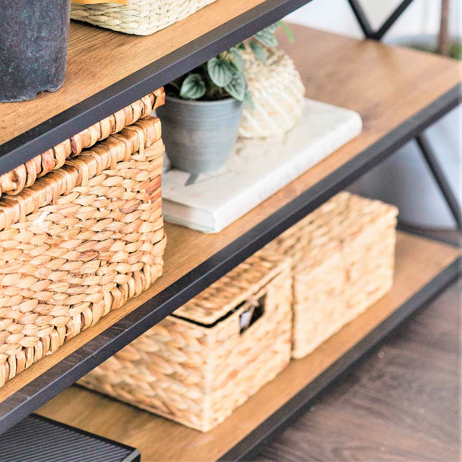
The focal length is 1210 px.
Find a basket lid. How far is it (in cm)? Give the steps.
Location: (233, 288)
Endpoints: (180, 317), (285, 256)
Size in pixels = √((285 - 180)² + (317 - 256)²) = 121 px
Physical size ≈ 16.4 cm
Depth = focal length · physical size / size in pixels = 1210 · 16.4 / 121 = 164.0 cm
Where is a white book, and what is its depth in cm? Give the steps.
Location: (256, 170)
Endpoints: (164, 220), (357, 114)
Size in pixels = √((357 - 164)² + (220 - 114)²) = 220 px
Physical size ≈ 29.0 cm
Depth = focal length · physical size / size in pixels = 1210 · 29.0 / 220 = 159.5 cm
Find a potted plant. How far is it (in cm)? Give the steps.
Location: (210, 107)
Endpoints: (175, 166), (279, 21)
Size in pixels = √((279 - 175)² + (166 - 21)²) = 178 px
Physical size ≈ 22.7 cm
Depth = focal length · physical size / size in pixels = 1210 · 22.7 / 178 = 154.3 cm
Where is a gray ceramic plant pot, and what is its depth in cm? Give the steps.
Location: (199, 132)
Endpoints: (163, 141), (240, 120)
Size in pixels = √((240 - 163)² + (141 - 120)²) = 80 px
Physical size ≈ 10.2 cm
Depth = focal length · physical size / size in pixels = 1210 · 10.2 / 80 = 154.3 cm
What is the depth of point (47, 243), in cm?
126.3
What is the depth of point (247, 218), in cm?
155.2
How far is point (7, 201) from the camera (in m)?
1.211
